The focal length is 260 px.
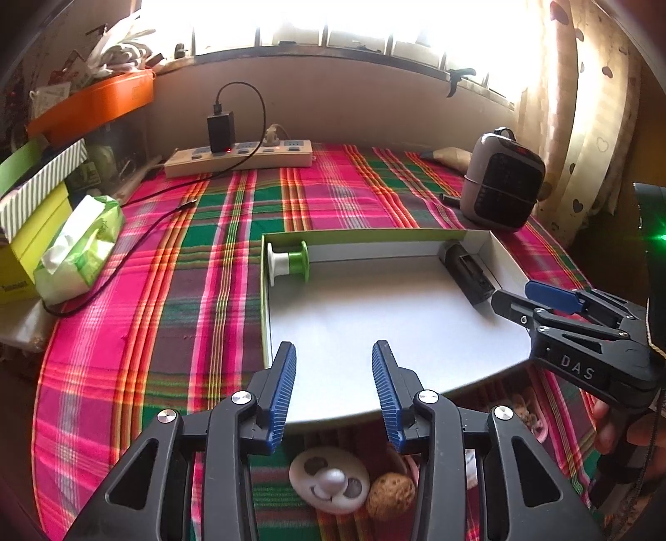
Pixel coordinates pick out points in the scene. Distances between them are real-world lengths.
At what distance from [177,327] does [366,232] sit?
0.175 metres

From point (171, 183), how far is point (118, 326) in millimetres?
269

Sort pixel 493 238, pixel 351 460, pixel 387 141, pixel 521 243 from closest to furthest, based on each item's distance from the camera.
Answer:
pixel 351 460, pixel 493 238, pixel 521 243, pixel 387 141

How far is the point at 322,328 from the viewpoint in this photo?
185 millimetres

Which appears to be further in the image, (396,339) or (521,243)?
(521,243)

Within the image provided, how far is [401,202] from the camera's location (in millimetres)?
327

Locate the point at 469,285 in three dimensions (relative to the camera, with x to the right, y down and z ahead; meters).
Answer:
(0.128, 0.002, 0.216)

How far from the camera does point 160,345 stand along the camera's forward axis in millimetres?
159

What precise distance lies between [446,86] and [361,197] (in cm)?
42.4

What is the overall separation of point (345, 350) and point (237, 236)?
0.159 metres

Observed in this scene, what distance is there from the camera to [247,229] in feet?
0.834

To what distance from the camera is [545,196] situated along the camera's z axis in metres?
0.387

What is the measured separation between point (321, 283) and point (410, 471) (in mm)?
156

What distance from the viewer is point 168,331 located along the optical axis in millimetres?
168

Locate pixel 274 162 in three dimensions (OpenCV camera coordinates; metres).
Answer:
(-0.091, -0.189, 0.365)

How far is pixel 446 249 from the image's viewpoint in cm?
23.9

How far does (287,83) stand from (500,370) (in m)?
0.564

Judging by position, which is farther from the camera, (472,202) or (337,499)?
(472,202)

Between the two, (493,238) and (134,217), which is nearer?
(493,238)

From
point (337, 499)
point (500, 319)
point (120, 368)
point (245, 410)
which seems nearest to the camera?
point (245, 410)

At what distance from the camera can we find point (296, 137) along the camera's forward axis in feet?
1.584

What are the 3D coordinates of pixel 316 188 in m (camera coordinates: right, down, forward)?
(-0.022, -0.126, 0.325)

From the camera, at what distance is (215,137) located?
13.13 inches
